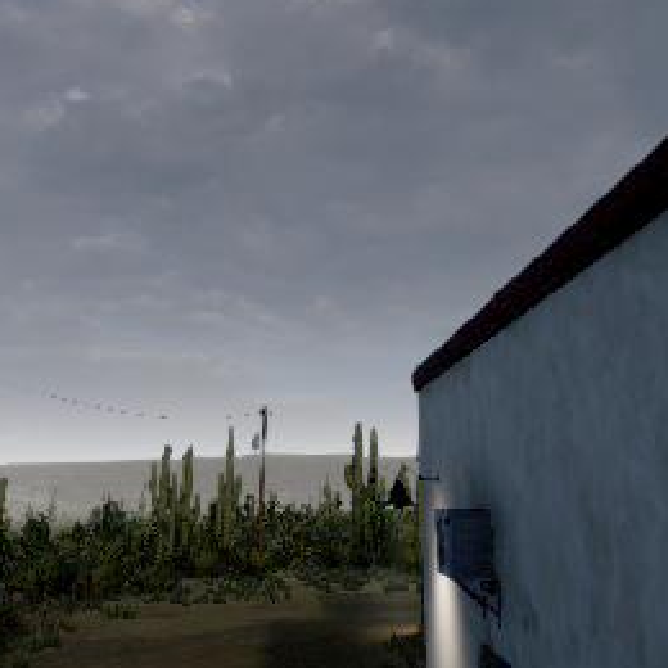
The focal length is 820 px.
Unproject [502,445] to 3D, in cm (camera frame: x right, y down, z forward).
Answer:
(147, 88, 738)

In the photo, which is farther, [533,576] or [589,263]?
[533,576]

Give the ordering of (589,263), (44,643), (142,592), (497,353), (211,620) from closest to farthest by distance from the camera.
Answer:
1. (589,263)
2. (497,353)
3. (44,643)
4. (211,620)
5. (142,592)

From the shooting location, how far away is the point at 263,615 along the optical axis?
3005 cm

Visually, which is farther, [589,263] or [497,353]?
[497,353]

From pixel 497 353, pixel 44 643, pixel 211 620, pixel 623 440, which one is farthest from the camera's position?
pixel 211 620

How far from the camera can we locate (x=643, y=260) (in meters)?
4.19

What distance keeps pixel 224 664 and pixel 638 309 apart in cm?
1744

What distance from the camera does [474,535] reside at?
7.64 metres

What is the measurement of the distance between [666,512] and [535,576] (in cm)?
251

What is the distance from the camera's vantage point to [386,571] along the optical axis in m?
44.7

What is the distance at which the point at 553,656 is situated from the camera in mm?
6113

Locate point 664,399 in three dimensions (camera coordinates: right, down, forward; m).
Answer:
(1.62, 0.29, 4.07)

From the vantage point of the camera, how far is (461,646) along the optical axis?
372 inches

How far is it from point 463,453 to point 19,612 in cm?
2633

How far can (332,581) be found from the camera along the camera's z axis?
42.2 m

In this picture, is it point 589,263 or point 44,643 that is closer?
point 589,263

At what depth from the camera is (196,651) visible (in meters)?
22.0

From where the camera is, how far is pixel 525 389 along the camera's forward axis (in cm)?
657

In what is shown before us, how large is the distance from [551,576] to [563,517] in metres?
0.57

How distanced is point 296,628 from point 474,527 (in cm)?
1774

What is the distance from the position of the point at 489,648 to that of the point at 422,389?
4.09 meters

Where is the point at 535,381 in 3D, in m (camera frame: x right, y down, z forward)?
(1.52, 0.30, 6.27)
